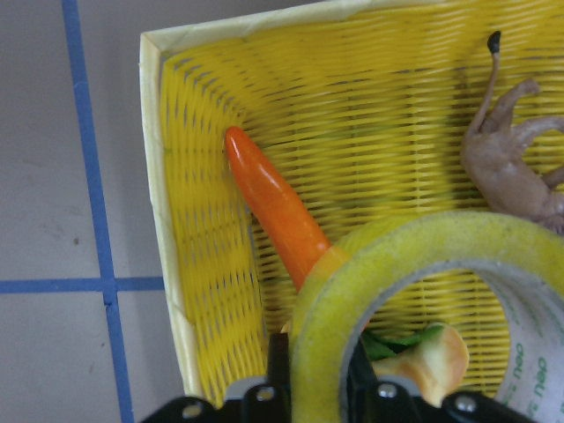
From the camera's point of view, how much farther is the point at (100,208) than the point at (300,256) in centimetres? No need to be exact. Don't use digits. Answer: five centimetres
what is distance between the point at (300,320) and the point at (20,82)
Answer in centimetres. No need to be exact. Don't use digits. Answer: twenty-five centimetres
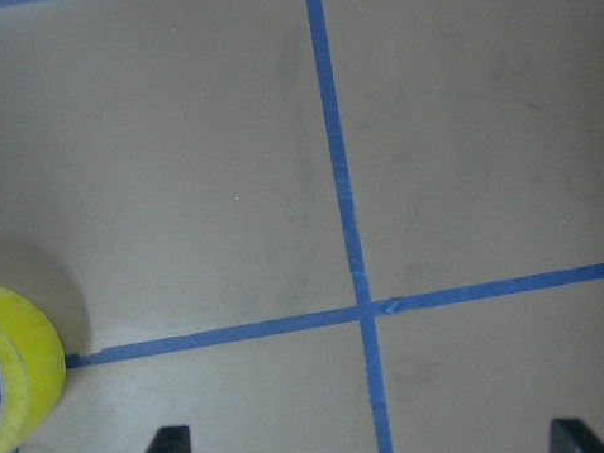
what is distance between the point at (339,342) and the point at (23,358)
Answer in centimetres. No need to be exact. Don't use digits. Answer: nineteen centimetres
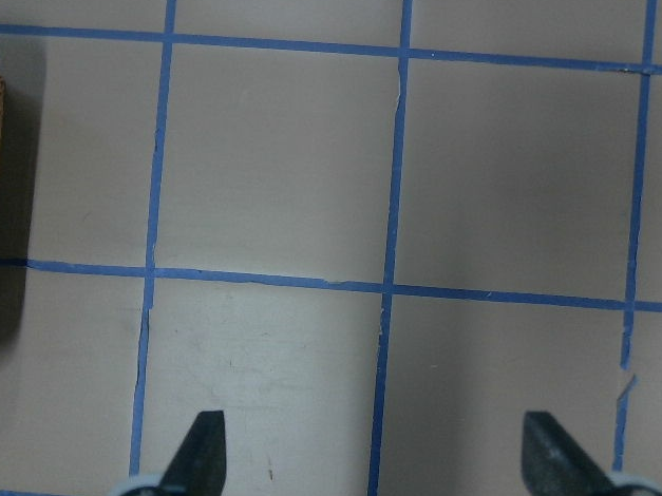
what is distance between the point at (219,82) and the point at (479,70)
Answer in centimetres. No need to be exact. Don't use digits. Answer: twenty-six centimetres
